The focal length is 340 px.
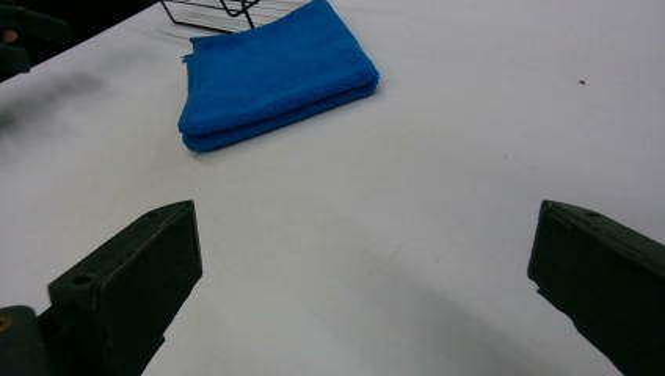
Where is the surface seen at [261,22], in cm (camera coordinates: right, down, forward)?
(-8.4, -19.7, 40.4)

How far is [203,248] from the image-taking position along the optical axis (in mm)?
195

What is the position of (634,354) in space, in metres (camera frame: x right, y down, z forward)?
(0.058, 0.032, 0.065)

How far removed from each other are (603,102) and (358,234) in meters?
0.160

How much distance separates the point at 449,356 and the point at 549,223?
7.3 centimetres

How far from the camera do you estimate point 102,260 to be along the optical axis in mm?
63

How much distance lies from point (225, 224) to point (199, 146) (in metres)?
0.076

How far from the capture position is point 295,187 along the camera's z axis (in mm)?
210

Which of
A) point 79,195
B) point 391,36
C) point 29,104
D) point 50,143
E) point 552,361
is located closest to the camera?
point 552,361

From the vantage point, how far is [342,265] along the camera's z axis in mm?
166

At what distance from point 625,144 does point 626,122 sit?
1.7 cm

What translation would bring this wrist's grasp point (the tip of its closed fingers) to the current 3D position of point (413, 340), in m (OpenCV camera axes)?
(0.024, 0.055, 0.023)

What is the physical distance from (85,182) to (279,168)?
17.0 centimetres

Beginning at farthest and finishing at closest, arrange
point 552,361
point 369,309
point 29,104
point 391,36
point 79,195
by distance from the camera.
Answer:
point 29,104 > point 391,36 > point 79,195 > point 369,309 > point 552,361

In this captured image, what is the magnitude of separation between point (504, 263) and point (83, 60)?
579 mm

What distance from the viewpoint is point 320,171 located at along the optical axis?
213mm

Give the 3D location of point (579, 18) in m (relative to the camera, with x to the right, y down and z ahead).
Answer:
(0.185, -0.127, 0.253)

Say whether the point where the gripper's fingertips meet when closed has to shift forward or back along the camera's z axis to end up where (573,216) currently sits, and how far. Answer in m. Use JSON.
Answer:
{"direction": "back", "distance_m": 0.035}

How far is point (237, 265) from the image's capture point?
0.181 m

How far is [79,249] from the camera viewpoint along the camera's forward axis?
0.220m

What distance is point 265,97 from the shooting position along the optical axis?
0.258 metres

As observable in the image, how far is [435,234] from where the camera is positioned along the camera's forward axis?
0.541 ft

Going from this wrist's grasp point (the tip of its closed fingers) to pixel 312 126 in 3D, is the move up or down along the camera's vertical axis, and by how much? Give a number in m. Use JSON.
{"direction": "up", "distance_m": 0.051}

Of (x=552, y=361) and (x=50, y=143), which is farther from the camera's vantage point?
(x=50, y=143)

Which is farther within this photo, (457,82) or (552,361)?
(457,82)

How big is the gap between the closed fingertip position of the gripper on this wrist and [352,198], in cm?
8.1

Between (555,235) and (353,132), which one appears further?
(353,132)
